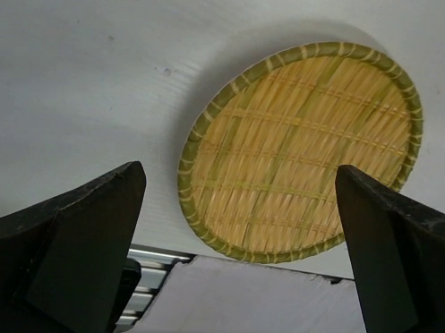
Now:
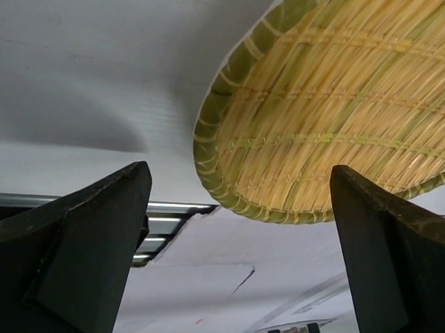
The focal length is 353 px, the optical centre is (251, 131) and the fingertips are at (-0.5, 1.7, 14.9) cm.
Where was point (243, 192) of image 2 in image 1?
[211, 225]
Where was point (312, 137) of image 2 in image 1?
[255, 185]
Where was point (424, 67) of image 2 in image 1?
[316, 136]
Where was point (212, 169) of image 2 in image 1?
[189, 197]
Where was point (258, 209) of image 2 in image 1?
[222, 243]
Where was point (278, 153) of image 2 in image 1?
[233, 196]
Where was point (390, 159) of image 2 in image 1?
[317, 208]
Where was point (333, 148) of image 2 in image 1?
[271, 196]
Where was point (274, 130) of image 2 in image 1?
[227, 176]
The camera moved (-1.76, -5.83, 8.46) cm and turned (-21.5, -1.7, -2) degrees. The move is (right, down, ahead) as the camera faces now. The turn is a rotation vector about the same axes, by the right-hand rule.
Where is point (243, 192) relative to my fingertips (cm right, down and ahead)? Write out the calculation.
In image 1: (211, 225)
Lens distortion: small
Corrected for the turn = (211, 225) rotated by (21.5, 1.7, 2) degrees = (222, 89)
Disparity in y = 89 - 192 = -103 px
Pixels from centre = 89 - 131 = -42 px
Depth = (focal length × move down - pixels from centre × move ahead) / disparity = (353 × (-5.83) - (-42) × 8.46) / (-103) = (-2057.99 - (-355.32)) / (-103) = -1702.67 / (-103) = 16.5 cm
Right of the camera = (x - centre x) × depth / focal length = (243 - 251) × 16.5 / 353 = -0.4 cm
Down from the camera = (y - centre y) × depth / focal length = (192 - 131) × 16.5 / 353 = 2.9 cm
Offset = (right, down, depth) - fingertips = (-0.4, 2.9, 16.5) - (-0.5, 1.7, 14.9) = (0.1, 1.2, 1.6) cm
Between the fingers? no
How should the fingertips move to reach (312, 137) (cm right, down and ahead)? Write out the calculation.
In image 1: (255, 185)
Lens distortion: small
Corrected for the turn = (255, 185) rotated by (21.5, 1.7, 2) degrees = (266, 51)
Disparity in y = 51 - 137 = -86 px
Pixels from centre = 51 - 131 = -80 px
Depth = (focal length × move down - pixels from centre × move ahead) / disparity = (353 × (-5.83) - (-80) × 8.46) / (-86) = (-2057.99 - (-676.8)) / (-86) = -1381.19 / (-86) = 16.1 cm
Right of the camera = (x - centre x) × depth / focal length = (312 - 251) × 16.1 / 353 = 2.8 cm
Down from the camera = (y - centre y) × depth / focal length = (137 - 131) × 16.1 / 353 = 0.3 cm
Offset = (right, down, depth) - fingertips = (2.8, 0.3, 16.1) - (-0.5, 1.7, 14.9) = (3.3, -1.4, 1.2) cm
Between the fingers? no
